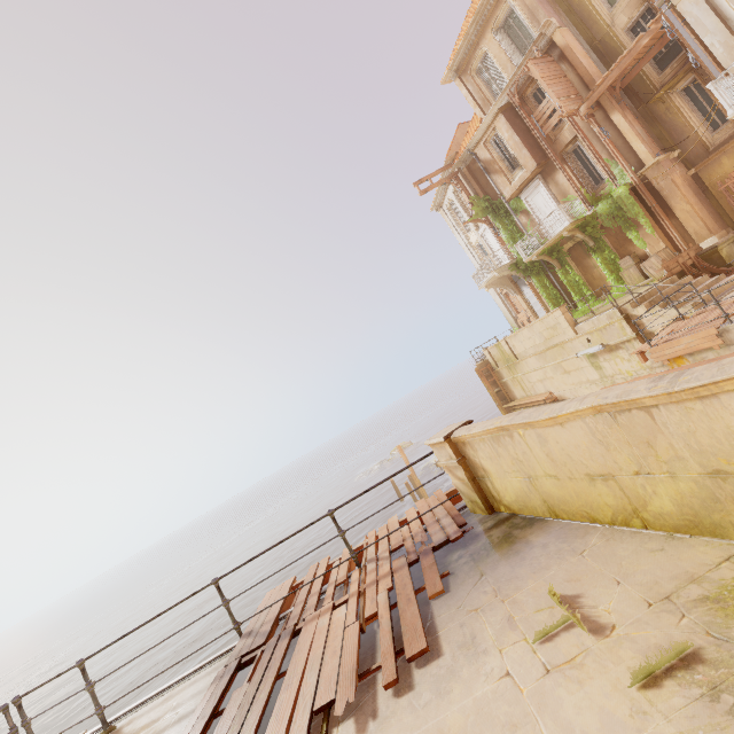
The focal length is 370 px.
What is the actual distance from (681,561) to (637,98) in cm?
2280

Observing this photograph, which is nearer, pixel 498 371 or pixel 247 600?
pixel 498 371

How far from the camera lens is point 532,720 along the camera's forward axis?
2.10m

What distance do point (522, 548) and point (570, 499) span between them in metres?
0.71

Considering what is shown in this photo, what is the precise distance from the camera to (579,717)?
6.51 feet

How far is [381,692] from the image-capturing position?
117 inches

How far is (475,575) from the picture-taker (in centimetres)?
379

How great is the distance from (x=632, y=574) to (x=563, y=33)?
23.6 m

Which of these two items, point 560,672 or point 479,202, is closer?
point 560,672

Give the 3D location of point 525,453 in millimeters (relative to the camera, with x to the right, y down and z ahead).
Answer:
(1686, 919, 3895)

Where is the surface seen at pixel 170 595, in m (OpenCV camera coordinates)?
(-33.91, 39.45, 63.28)

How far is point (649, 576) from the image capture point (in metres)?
2.59

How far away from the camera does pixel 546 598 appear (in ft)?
9.65

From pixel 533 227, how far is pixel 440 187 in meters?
8.78

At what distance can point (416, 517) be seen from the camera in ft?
18.3

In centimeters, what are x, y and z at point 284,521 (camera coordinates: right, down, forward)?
(-1593, 2997, 7131)

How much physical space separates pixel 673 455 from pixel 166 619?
6173 centimetres

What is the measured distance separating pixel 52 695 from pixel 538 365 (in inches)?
2545

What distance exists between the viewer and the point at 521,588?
3.21m

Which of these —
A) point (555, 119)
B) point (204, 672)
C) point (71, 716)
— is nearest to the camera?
point (204, 672)

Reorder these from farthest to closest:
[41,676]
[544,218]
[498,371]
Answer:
[41,676] > [498,371] > [544,218]

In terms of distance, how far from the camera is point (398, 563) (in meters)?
4.79
